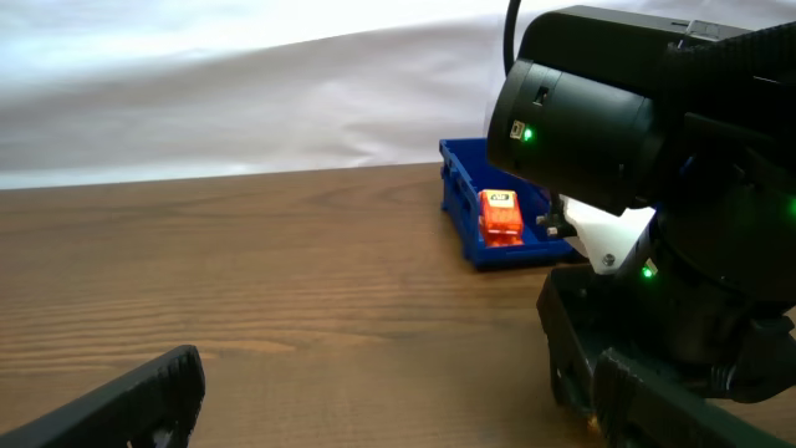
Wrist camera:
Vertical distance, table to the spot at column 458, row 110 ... 8.3 centimetres
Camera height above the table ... 25.2 centimetres
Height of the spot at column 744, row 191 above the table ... 19.1 centimetres
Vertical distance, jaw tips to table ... 17.1 centimetres
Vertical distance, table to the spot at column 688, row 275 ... 15.1 centimetres
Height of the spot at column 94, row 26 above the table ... 21.2 centimetres
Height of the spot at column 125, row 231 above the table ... 0.0 centimetres
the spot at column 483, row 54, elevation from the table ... 16.0 centimetres
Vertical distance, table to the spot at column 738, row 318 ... 14.0 centimetres
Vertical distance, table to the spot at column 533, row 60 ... 22.4 centimetres
